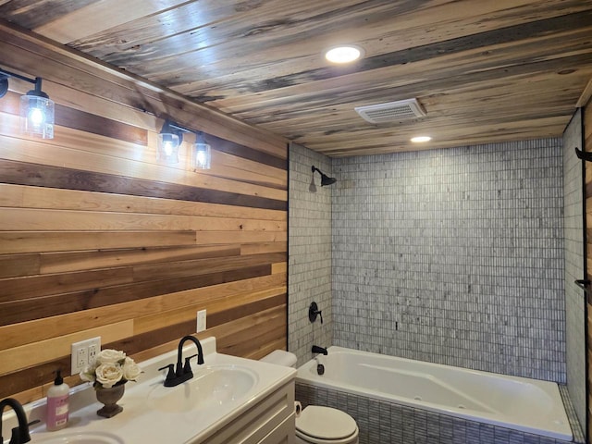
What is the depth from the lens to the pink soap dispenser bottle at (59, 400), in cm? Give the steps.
Edge pixels: (59, 369), (56, 430)
Real size across the view ≈ 22.2 cm
Apparent size = √((59 - 56)² + (430 - 369)²) = 61 px
Focal length ≈ 380 px
Distance from the camera = focal length × real size / apparent size = 380 × 22.2 / 61 = 138.3 cm
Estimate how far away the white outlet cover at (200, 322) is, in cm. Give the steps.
Edge pixels: (201, 309), (201, 332)
Real size across the view ≈ 12.7 cm
Apparent size = 332 - 309 = 23 px
Distance from the camera = focal length × real size / apparent size = 380 × 12.7 / 23 = 209.8 cm
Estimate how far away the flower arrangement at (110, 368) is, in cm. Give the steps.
Edge pixels: (80, 372), (142, 372)
Real size across the view ≈ 23.6 cm
Apparent size = 142 - 80 = 62 px
Distance from the camera = focal length × real size / apparent size = 380 × 23.6 / 62 = 144.6 cm
